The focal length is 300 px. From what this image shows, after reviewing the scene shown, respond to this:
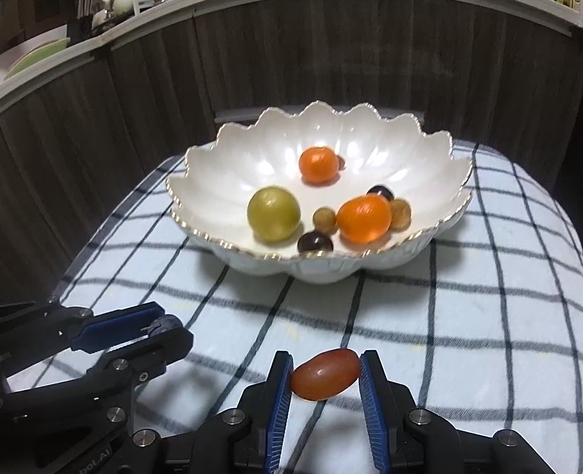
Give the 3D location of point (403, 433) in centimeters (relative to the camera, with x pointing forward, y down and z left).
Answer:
(6.3, 5.1, -2.9)

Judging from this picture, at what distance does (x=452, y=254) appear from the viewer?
0.242 m

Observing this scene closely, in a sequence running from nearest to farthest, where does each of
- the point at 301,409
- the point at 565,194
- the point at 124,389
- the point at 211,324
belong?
the point at 124,389 < the point at 301,409 < the point at 211,324 < the point at 565,194

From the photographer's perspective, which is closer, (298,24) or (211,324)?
(211,324)

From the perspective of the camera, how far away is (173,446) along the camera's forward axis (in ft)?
0.208

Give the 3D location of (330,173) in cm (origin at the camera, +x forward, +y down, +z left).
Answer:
(32.7, -7.0, -4.1)

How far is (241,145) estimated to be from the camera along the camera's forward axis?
36.2 cm

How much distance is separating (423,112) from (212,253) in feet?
2.109

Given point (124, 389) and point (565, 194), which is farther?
point (565, 194)

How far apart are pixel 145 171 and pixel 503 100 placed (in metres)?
1.190

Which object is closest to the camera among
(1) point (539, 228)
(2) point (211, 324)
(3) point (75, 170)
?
(2) point (211, 324)

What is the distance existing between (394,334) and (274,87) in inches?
28.77

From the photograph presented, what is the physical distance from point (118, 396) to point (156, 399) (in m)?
0.107

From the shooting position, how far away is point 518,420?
0.122 m

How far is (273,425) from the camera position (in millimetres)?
73

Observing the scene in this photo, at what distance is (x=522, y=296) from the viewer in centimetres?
19.1

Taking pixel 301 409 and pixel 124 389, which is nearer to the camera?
pixel 124 389

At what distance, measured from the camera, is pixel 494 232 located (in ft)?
0.835

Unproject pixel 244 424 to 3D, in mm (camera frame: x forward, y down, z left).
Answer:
(70, 50, 14)

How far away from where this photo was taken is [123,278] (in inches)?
10.94

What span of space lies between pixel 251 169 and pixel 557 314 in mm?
356

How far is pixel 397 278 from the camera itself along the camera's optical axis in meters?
0.233

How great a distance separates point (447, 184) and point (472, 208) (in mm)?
65
